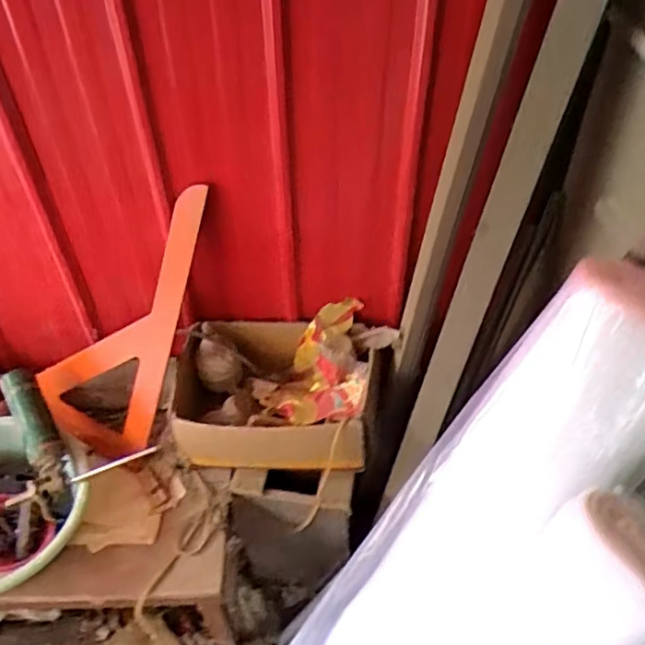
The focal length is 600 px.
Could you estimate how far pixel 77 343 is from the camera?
1309 mm

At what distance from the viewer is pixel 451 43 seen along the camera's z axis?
0.908 meters

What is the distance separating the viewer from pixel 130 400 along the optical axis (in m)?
1.254

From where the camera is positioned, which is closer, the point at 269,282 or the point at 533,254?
the point at 533,254

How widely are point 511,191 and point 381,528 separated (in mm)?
525

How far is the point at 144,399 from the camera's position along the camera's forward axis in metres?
1.252

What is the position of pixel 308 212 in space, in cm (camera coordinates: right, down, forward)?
(-3.0, -23.5, 127.3)

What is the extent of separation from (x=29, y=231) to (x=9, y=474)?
0.482m

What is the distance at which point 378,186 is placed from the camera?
1214mm

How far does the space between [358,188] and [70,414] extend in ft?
2.612

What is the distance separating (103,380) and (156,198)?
43.1 cm

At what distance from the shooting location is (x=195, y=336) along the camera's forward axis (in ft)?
4.167

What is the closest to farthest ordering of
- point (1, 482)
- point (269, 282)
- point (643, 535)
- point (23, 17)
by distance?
1. point (643, 535)
2. point (23, 17)
3. point (1, 482)
4. point (269, 282)

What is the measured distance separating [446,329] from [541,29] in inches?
19.11

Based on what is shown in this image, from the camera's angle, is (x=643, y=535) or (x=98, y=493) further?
(x=98, y=493)

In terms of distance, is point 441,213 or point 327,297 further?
point 327,297

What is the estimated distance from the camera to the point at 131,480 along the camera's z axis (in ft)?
3.982

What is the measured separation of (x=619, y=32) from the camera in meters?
0.856

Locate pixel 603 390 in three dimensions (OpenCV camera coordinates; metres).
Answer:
(0.281, 0.068, 0.598)

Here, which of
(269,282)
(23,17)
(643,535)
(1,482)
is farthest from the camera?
(269,282)

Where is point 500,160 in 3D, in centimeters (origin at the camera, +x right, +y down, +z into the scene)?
(26.4, -24.0, 88.5)

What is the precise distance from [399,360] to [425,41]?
600 millimetres

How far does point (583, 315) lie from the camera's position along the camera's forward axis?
1.937ft
